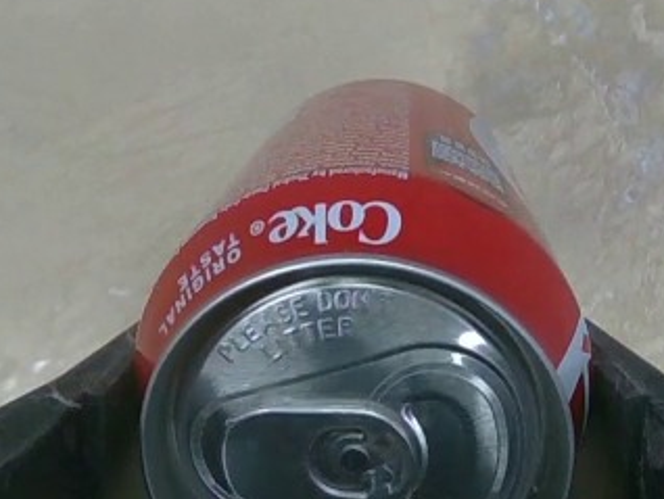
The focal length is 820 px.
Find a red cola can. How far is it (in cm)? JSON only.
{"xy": [366, 345], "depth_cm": 9.7}
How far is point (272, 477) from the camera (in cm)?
10.0
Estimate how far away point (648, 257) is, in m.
0.308
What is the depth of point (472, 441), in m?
0.098
